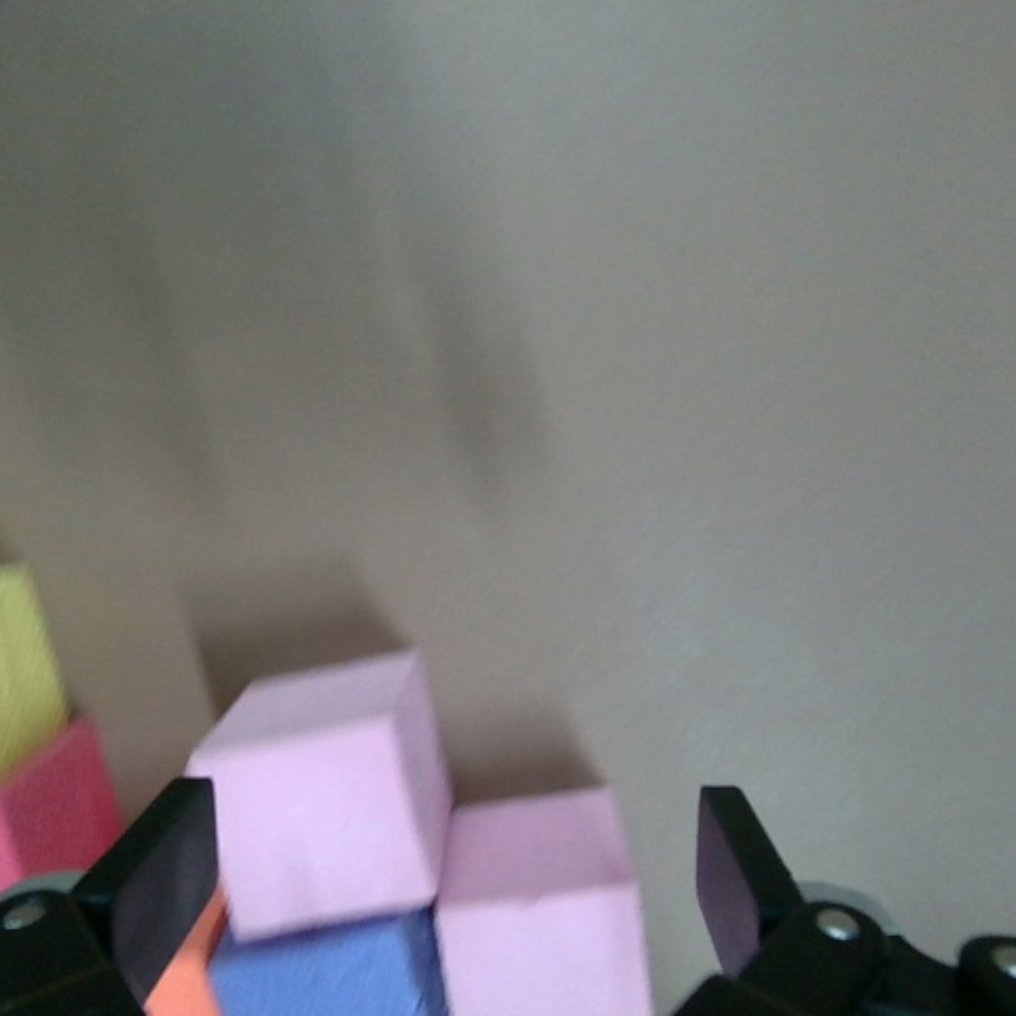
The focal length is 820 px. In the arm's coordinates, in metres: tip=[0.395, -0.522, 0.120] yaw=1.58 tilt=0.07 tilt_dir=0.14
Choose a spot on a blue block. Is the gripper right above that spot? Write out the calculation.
Blue block: pixel (365, 968)
Spot straight below the gripper: (478, 637)
Gap right in the image ≈ -0.034 m
Gap up in the image ≈ -0.084 m
Image right, in the arm's axes = (cos(yaw), sin(yaw)) = (cos(1.58), sin(1.58)) = (-0.009, 1.000)
Image up, in the arm's axes = (-sin(yaw), cos(yaw)) = (-1.000, -0.009)
Move = gap right × image right + gap up × image up = -0.034 × (-0.009, 1.000) + (-0.084) × (-1.000, -0.009) = (0.084, -0.033) m
Goal = tip + move = (0.395, -0.522) + (0.084, -0.033) = (0.479, -0.555) m
Distance to move = √(0.084² + (-0.033)²) = 0.090 m
Lined up (within 0.02 m)? 0.090 ≥ 0.02, so no
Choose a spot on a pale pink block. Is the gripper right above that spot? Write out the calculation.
Pale pink block: pixel (327, 771)
Spot straight below the gripper: (478, 637)
Gap right in the image ≈ -0.041 m
Gap up in the image ≈ -0.020 m
Image right, in the arm's axes = (cos(yaw), sin(yaw)) = (cos(1.58), sin(1.58)) = (-0.009, 1.000)
Image up, in the arm's axes = (-sin(yaw), cos(yaw)) = (-1.000, -0.009)
Move = gap right × image right + gap up × image up = -0.041 × (-0.009, 1.000) + (-0.020) × (-1.000, -0.009) = (0.020, -0.041) m
Goal = tip + move = (0.395, -0.522) + (0.020, -0.041) = (0.415, -0.563) m
Distance to move = √(0.020² + (-0.041)²) = 0.046 m
Lined up (within 0.02 m)? 0.046 ≥ 0.02, so no
